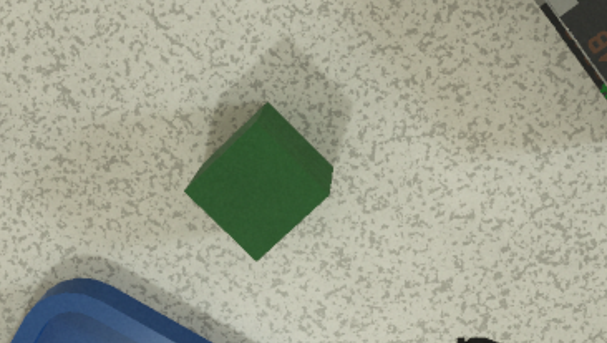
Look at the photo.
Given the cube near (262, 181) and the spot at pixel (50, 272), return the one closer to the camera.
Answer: The cube near (262, 181).
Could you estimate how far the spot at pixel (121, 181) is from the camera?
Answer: Around 24.7 cm.
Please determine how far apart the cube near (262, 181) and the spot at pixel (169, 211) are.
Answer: Around 4.2 cm.
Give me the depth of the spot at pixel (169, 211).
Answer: Around 24.9 cm.
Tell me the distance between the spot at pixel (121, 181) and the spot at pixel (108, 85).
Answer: Around 2.7 cm.
